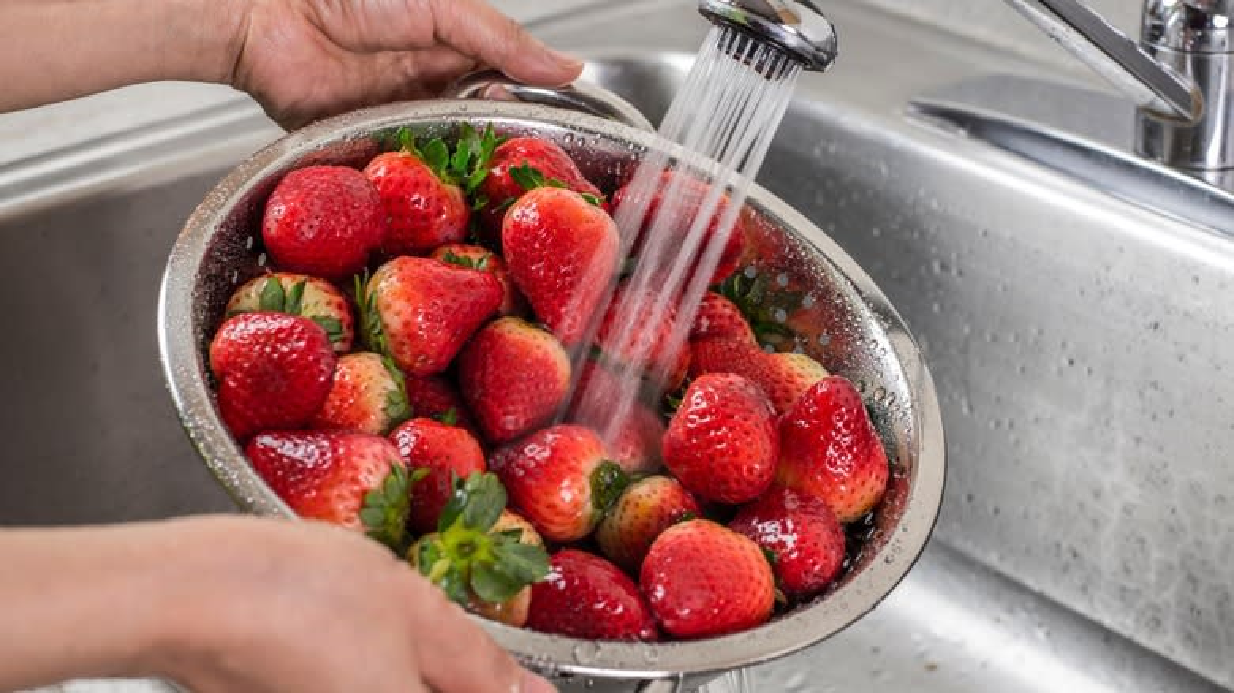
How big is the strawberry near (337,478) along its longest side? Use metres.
0.051

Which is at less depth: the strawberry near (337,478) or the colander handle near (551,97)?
strawberry

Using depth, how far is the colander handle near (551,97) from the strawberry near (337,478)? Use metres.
0.265

